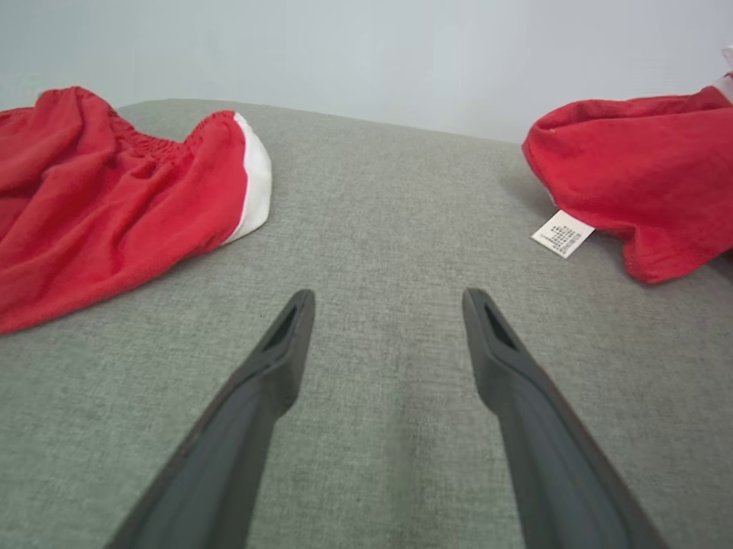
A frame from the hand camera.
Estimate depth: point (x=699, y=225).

0.20 m

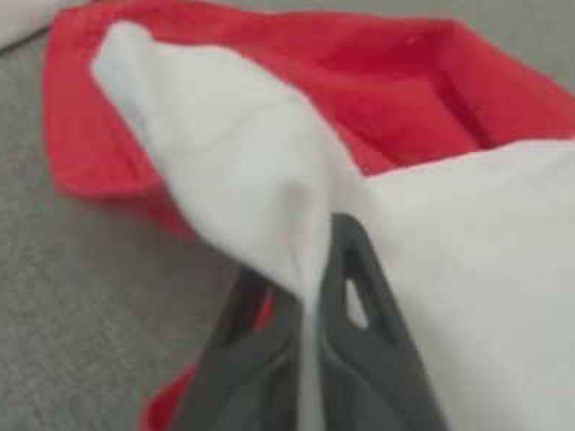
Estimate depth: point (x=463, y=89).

0.19 m

